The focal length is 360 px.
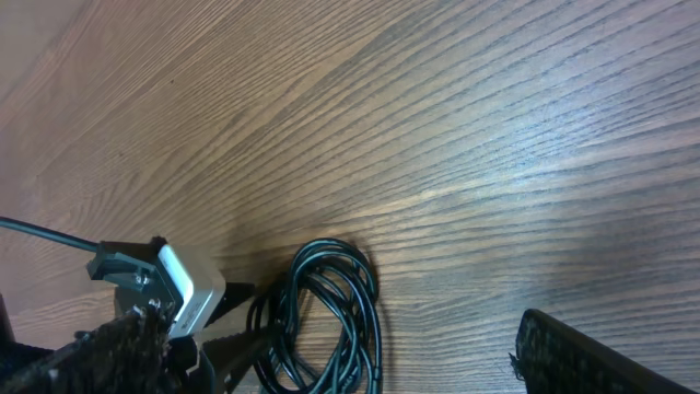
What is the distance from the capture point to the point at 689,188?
0.172 m

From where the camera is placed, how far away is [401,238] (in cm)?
25.0

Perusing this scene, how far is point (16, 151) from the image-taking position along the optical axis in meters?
0.605

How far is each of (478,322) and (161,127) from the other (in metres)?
0.367

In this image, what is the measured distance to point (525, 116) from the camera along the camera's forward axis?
208 millimetres

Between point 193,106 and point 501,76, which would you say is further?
point 193,106

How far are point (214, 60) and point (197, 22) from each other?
1.97 inches

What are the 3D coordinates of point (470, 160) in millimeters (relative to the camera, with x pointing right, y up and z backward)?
(79, 22, -225)

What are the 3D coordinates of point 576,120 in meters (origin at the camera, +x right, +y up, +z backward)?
(0.128, 0.041, -0.195)

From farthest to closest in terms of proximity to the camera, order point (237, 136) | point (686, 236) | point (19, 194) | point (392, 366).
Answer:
point (19, 194)
point (237, 136)
point (392, 366)
point (686, 236)

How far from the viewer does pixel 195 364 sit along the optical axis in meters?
0.229

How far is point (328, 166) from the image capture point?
0.917 feet

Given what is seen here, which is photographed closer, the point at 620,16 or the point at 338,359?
the point at 620,16

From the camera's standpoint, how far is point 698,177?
0.560 ft

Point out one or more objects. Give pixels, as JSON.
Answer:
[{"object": "cables", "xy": [340, 273]}]

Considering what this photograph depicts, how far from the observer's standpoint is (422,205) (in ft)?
0.793

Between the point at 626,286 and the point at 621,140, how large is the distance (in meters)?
0.077

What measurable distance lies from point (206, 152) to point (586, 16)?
1.048 feet
